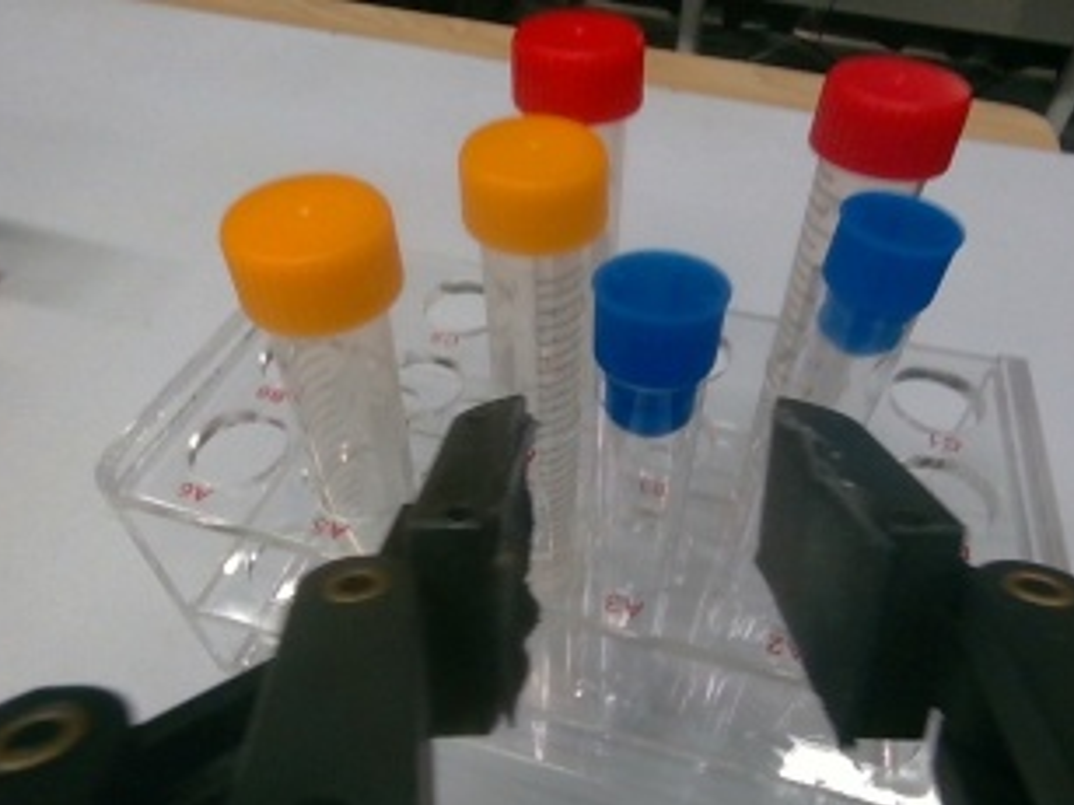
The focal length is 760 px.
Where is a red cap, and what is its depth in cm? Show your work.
Pixel: (575, 43)
Opposite edges: (512, 64), (641, 64)
Apparent size = 641 - 512 = 129 px
Actual size ≈ 2.0 cm
Distance = focal length · actual size / apparent size = 760 · 2.0 / 129 = 11.8 cm
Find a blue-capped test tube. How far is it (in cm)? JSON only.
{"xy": [662, 292], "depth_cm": 8.9}
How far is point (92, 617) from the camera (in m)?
0.186
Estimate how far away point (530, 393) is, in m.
0.127
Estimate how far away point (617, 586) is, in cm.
12.1
